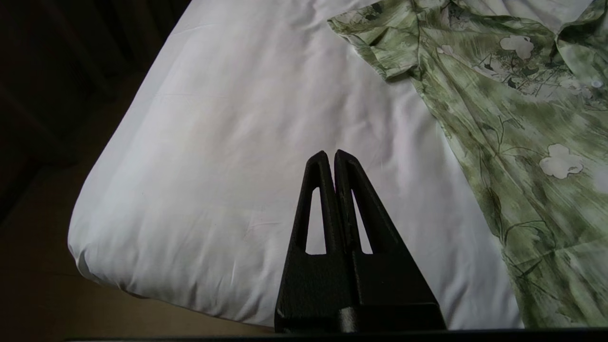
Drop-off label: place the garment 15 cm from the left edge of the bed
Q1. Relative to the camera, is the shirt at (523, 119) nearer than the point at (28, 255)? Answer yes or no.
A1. Yes

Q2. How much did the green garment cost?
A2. The photo can't tell us what the garment cost.

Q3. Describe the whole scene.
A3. A black gripper with two pointed fingers reaches over a surface covered in white fabric, which looks like a bed or padded table. A green garment with a pale floral pattern is spread out on the right side. The floor and the background on the left are dark.

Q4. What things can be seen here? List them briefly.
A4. Green floral garment, white-covered surface, black gripper, floor

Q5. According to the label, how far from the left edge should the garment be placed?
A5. The label says it should be placed 15 cm from the left edge.

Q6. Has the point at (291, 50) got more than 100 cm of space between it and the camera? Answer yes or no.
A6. No

